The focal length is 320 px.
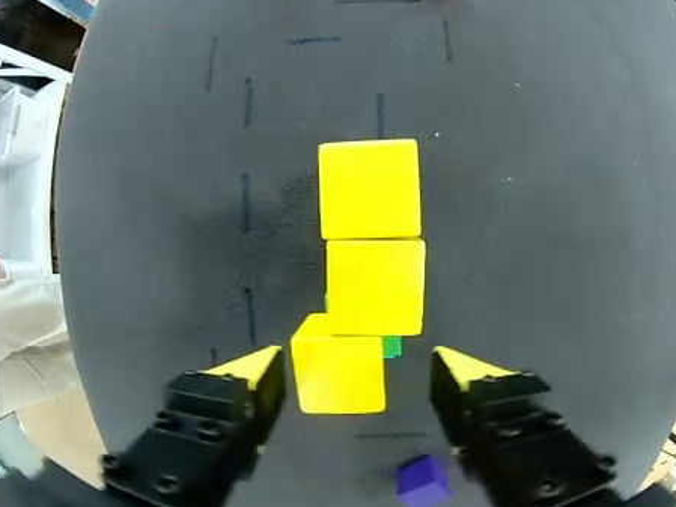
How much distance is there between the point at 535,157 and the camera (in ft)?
0.544

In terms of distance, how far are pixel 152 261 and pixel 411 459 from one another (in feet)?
0.790

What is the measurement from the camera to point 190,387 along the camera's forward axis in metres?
0.080

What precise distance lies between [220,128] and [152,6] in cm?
16.4

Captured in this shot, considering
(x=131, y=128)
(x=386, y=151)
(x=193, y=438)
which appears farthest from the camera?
(x=131, y=128)

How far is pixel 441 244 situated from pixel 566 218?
9.1cm

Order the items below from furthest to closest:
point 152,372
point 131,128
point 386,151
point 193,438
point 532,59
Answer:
point 152,372 → point 131,128 → point 532,59 → point 386,151 → point 193,438

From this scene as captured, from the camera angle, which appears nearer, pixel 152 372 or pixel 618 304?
pixel 618 304

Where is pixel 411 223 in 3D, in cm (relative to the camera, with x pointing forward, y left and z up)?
(9.4, -2.2, 0.9)

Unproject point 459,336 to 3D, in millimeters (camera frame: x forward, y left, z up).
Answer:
(185, -76, -53)

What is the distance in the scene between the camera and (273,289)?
0.194 metres

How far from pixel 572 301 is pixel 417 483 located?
166 millimetres

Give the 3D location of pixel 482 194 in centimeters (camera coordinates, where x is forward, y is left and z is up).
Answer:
(17.3, -8.6, 3.4)

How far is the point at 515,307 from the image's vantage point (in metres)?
0.178

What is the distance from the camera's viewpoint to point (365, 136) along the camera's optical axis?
6.97 inches

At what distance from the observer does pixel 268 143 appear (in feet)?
0.604

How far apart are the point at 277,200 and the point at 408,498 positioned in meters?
0.225

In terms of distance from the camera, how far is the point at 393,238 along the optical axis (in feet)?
0.314

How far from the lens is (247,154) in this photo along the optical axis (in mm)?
186

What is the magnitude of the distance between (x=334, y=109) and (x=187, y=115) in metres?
0.105

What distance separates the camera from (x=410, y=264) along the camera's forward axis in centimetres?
9.5

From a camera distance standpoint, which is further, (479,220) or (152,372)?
(152,372)

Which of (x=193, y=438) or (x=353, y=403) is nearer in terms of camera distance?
(x=193, y=438)
